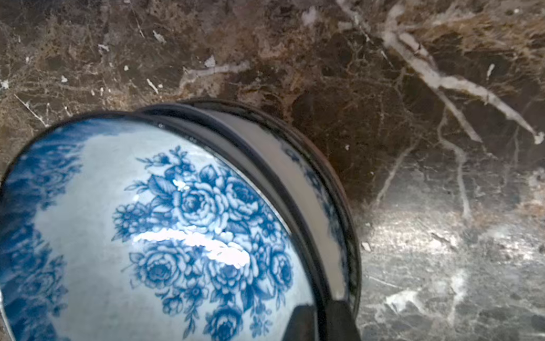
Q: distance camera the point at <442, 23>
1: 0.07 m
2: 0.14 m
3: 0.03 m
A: 2
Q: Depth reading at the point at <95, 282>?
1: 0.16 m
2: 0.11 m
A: 1
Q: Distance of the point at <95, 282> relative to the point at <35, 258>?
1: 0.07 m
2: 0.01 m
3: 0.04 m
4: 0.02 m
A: 4
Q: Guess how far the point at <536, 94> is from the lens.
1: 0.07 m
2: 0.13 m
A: 2
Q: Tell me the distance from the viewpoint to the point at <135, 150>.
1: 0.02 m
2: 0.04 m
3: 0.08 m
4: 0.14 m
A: 4
